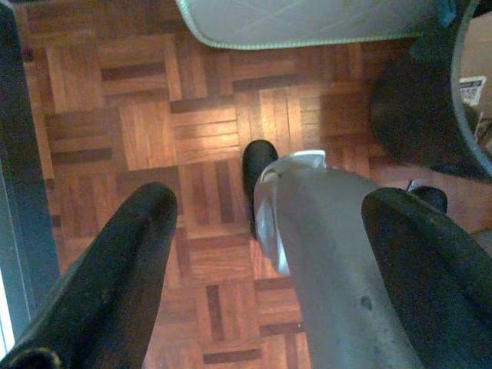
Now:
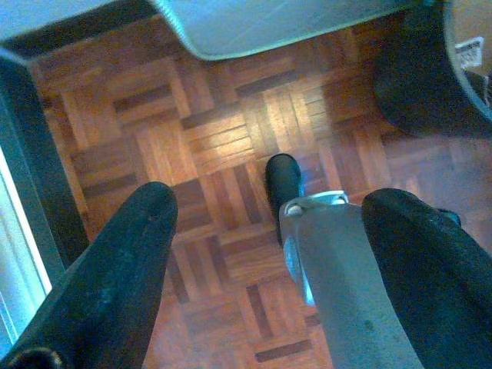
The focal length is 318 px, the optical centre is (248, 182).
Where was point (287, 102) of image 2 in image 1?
[283, 106]
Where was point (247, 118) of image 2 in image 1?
[239, 114]
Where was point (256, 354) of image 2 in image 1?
[204, 355]
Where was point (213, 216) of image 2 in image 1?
[185, 208]
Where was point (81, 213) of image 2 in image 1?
[46, 179]
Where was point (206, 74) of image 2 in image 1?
[205, 61]
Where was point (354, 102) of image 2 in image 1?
[348, 119]
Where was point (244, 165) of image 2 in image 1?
[226, 161]
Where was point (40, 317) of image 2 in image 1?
on the gripper
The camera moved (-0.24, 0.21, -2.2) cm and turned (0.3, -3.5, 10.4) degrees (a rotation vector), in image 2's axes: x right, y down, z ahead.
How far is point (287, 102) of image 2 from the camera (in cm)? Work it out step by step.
Same point in image 1: (283, 106)
Lens distortion: small
Without the rotation = (283, 106) rotated by (-0.3, 3.5, -10.4) degrees = (288, 100)
Parallax in y = 100 − 102 = -2 px, too small to triangulate
Estimated depth ≈ 62.3 cm
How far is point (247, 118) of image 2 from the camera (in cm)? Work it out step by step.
Same point in image 1: (239, 114)
Lens distortion: small
Without the rotation = (239, 114) rotated by (-0.3, 3.5, -10.4) degrees = (246, 117)
Parallax in x = 246 − 247 = -1 px, too small to triangulate
Estimated depth ≈ 62.9 cm
